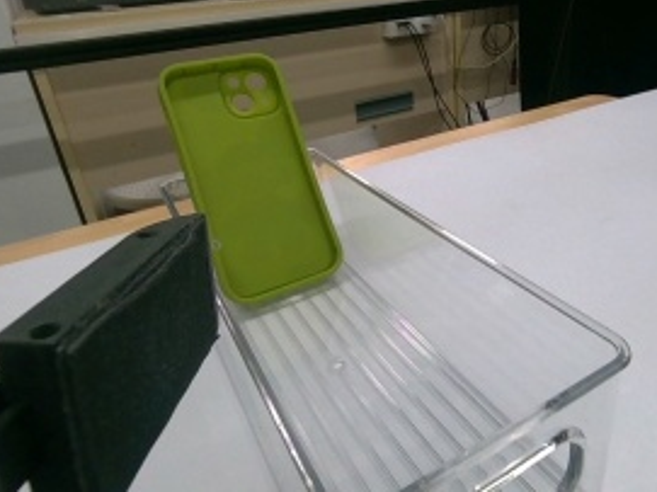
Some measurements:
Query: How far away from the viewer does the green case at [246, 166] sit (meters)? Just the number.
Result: 0.33
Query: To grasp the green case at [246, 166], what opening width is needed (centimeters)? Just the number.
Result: 7
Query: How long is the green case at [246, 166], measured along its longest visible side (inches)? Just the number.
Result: 6
